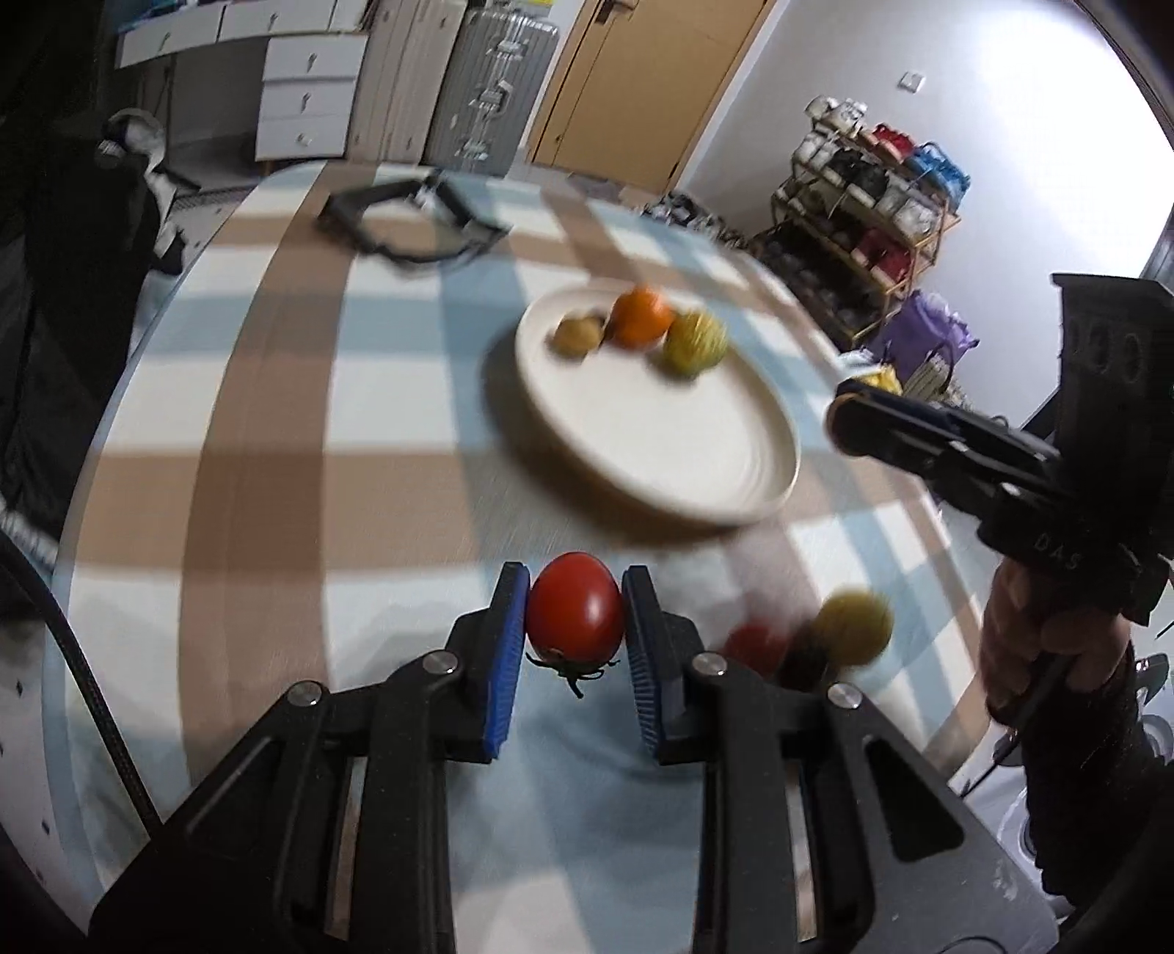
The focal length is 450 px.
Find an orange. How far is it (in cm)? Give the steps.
Pixel: (642, 316)
Edges: (617, 298), (658, 339)
Apparent span = sqrt((658 - 617)^2 + (339 - 298)^2) = 58 px
Actual span ≈ 4.0 cm
Distance from the camera = focal length * actual span / apparent span = 450 * 4.0 / 58 = 31.0 cm
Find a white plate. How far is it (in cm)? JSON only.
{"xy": [706, 448], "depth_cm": 28.0}
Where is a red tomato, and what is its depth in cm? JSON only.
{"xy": [577, 607], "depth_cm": 11.0}
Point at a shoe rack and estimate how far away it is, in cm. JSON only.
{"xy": [789, 210], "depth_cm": 146.3}
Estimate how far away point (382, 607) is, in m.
0.157
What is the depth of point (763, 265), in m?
1.614
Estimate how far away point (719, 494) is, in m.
0.258
